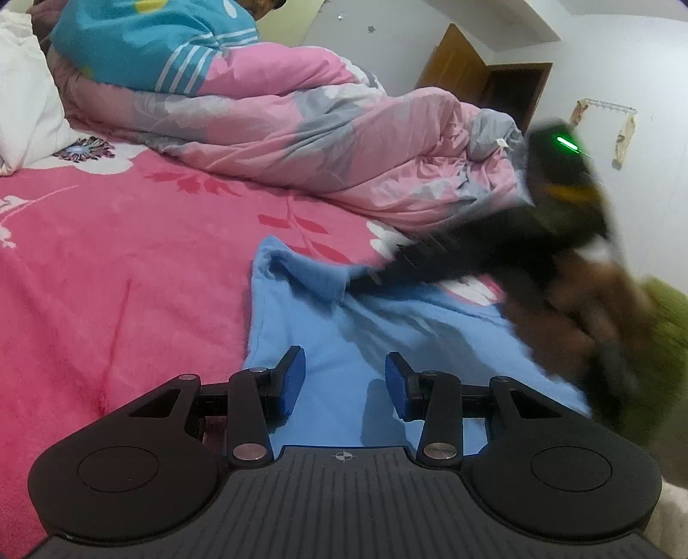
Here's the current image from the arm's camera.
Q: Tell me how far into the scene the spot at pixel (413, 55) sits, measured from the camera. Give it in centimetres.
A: roughly 217.9cm
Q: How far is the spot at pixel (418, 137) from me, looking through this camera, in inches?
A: roughly 23.8in
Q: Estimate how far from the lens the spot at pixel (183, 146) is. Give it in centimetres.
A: roughly 42.5cm
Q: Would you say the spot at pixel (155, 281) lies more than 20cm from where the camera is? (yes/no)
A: no
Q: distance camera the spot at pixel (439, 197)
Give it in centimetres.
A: roughly 57.8cm
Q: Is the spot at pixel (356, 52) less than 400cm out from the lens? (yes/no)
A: yes
